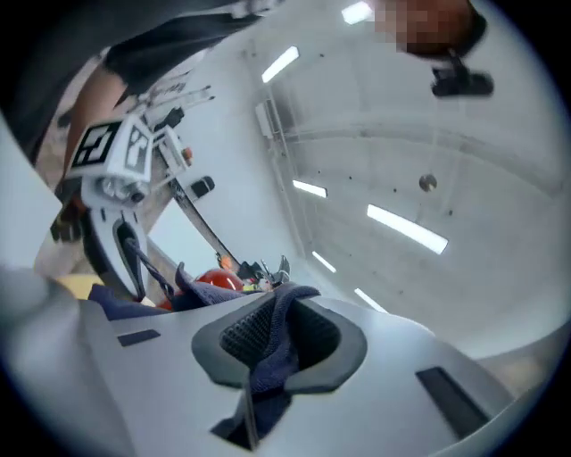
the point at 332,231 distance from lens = 16.1 ft.
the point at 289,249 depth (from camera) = 19.9 ft.
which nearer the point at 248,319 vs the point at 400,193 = The point at 248,319.
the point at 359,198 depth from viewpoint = 10.0 ft.
